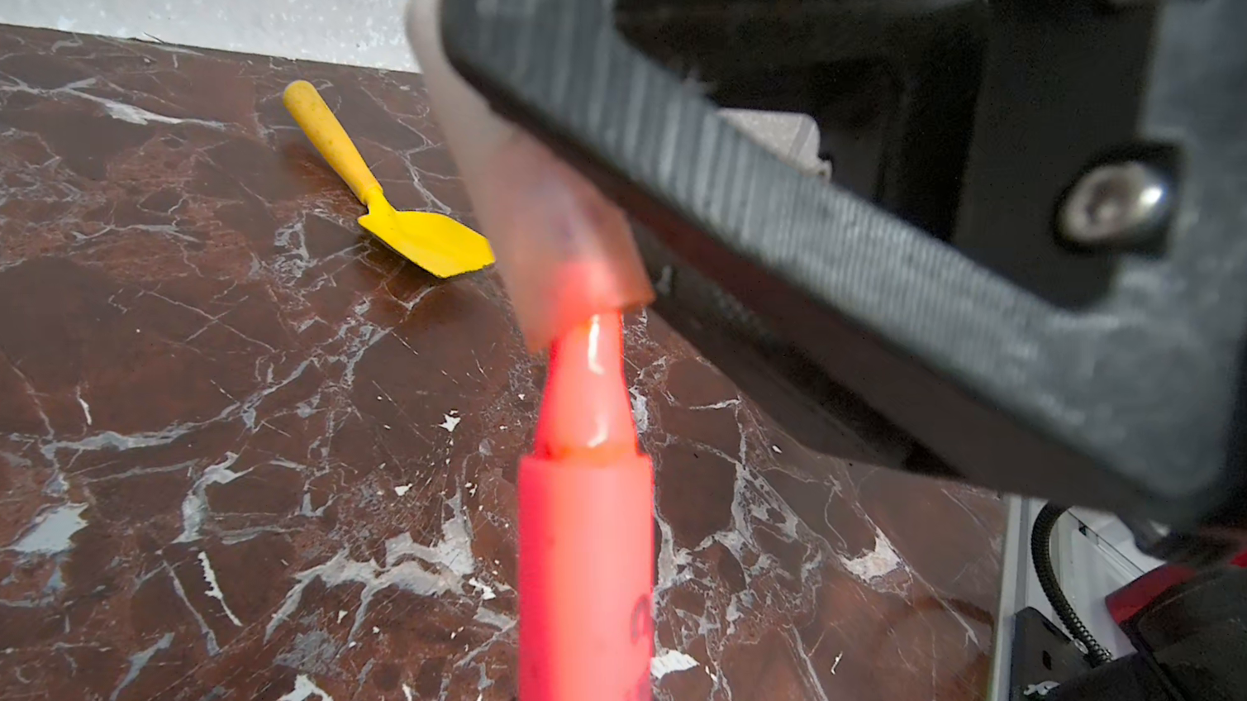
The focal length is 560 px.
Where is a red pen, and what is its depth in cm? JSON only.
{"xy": [587, 469], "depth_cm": 5.5}
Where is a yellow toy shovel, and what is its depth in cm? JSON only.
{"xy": [389, 221], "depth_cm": 38.3}
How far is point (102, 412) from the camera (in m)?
0.225
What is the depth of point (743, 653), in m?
0.278
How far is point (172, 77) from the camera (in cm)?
40.1
